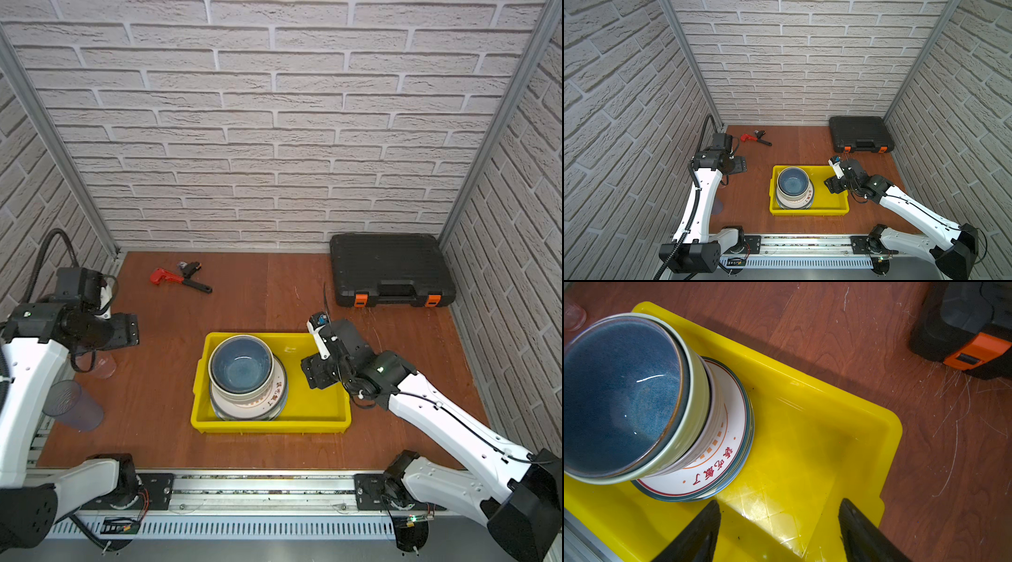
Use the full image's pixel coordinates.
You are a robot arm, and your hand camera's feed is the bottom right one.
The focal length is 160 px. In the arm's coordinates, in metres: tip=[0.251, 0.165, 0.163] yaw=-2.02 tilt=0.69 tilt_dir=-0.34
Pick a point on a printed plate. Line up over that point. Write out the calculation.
Printed plate: pixel (733, 408)
Spot straight below the gripper: (786, 476)
Offset right in the image ≈ -0.076 m
Offset up in the image ≈ 0.095 m
Image right, in the arm's axes = (cos(yaw), sin(yaw)) = (cos(-2.02), sin(-2.02)) = (-0.434, -0.901)
Image up, in the arm's axes = (-sin(yaw), cos(yaw)) = (0.901, -0.434)
Move = offset right · image right + offset up · image up = -0.076 · (-0.434, -0.901) + 0.095 · (0.901, -0.434) = (0.119, 0.027) m
Target = tip + move = (0.251, 0.165) + (0.119, 0.027) = (0.370, 0.192) m
Length of the move = √(0.119² + 0.027²) = 0.122 m
Lined up already (within 0.02 m)? 0.122 ≥ 0.02, so no
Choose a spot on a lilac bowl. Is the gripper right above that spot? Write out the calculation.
Lilac bowl: pixel (712, 429)
Spot straight below the gripper: (786, 476)
Offset right in the image ≈ -0.081 m
Offset up in the image ≈ 0.058 m
Image right, in the arm's axes = (cos(yaw), sin(yaw)) = (cos(-2.02), sin(-2.02)) = (-0.434, -0.901)
Image up, in the arm's axes = (-sin(yaw), cos(yaw)) = (0.901, -0.434)
Move = offset right · image right + offset up · image up = -0.081 · (-0.434, -0.901) + 0.058 · (0.901, -0.434) = (0.087, 0.048) m
Target = tip + move = (0.251, 0.165) + (0.087, 0.048) = (0.338, 0.213) m
Length of the move = √(0.087² + 0.048²) = 0.099 m
Lined up (within 0.02 m)? 0.099 ≥ 0.02, so no
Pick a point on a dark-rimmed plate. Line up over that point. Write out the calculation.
Dark-rimmed plate: pixel (750, 427)
Spot straight below the gripper: (786, 476)
Offset right in the image ≈ -0.050 m
Offset up in the image ≈ 0.066 m
Image right, in the arm's axes = (cos(yaw), sin(yaw)) = (cos(-2.02), sin(-2.02)) = (-0.434, -0.901)
Image up, in the arm's axes = (-sin(yaw), cos(yaw)) = (0.901, -0.434)
Move = offset right · image right + offset up · image up = -0.050 · (-0.434, -0.901) + 0.066 · (0.901, -0.434) = (0.081, 0.016) m
Target = tip + move = (0.251, 0.165) + (0.081, 0.016) = (0.332, 0.181) m
Length of the move = √(0.081² + 0.016²) = 0.083 m
Lined up already (within 0.02 m)? 0.083 ≥ 0.02, so no
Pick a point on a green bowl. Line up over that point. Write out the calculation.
Green bowl: pixel (697, 413)
Spot straight below the gripper: (786, 476)
Offset right in the image ≈ -0.080 m
Offset up in the image ≈ 0.066 m
Image right, in the arm's axes = (cos(yaw), sin(yaw)) = (cos(-2.02), sin(-2.02)) = (-0.434, -0.901)
Image up, in the arm's axes = (-sin(yaw), cos(yaw)) = (0.901, -0.434)
Move = offset right · image right + offset up · image up = -0.080 · (-0.434, -0.901) + 0.066 · (0.901, -0.434) = (0.094, 0.043) m
Target = tip + move = (0.251, 0.165) + (0.094, 0.043) = (0.345, 0.208) m
Length of the move = √(0.094² + 0.043²) = 0.103 m
Lined up already (within 0.02 m)? 0.103 ≥ 0.02, so no
